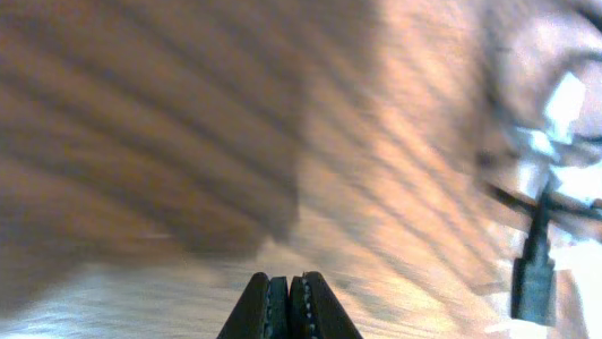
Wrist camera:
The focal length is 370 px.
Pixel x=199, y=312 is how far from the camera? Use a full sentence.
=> The z-distance from the camera to pixel x=199, y=312 is 10.1 cm.
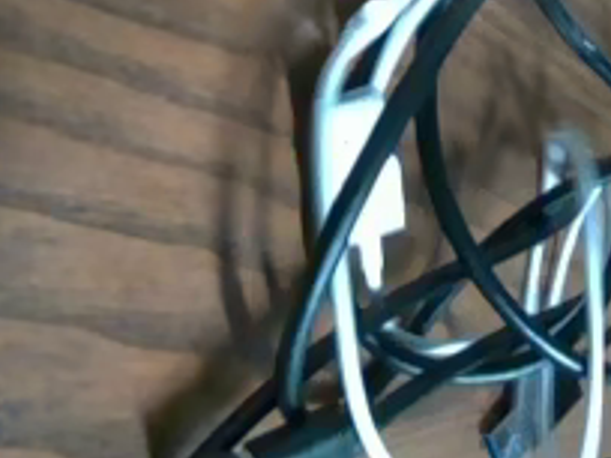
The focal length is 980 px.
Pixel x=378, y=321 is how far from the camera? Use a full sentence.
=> The z-distance from the camera to pixel x=378, y=321 is 19.5 cm.
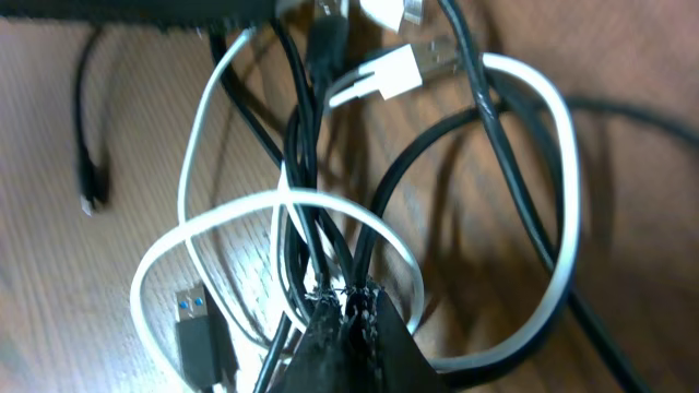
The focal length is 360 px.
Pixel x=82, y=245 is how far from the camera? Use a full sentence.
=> The z-distance from the camera to pixel x=82, y=245 is 17.9 cm.
